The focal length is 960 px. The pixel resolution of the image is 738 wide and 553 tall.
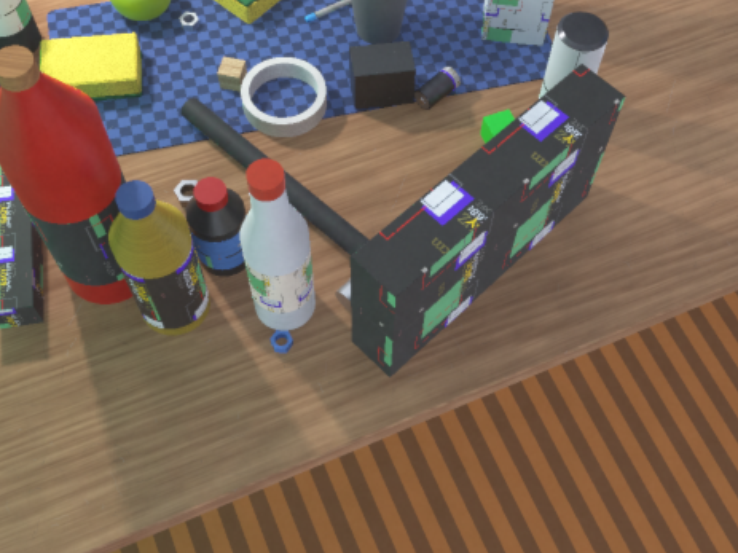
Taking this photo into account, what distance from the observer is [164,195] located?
3.368 ft

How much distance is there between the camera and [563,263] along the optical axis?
992mm

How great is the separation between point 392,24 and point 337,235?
27.7 centimetres

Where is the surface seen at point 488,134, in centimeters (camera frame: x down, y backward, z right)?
(-15.5, -104.2, 13.1)

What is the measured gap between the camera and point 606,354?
5.732ft

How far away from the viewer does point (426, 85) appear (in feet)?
3.49

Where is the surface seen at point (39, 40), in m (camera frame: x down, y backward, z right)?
(-0.270, -1.116, -0.376)

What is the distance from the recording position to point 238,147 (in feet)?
3.36

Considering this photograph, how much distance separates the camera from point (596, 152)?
0.93 metres

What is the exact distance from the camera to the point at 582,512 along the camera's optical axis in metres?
1.61

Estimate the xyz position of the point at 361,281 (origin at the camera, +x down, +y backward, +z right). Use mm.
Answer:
(4, -814, -6)

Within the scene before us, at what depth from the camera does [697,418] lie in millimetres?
1690

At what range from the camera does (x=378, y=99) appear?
1068mm
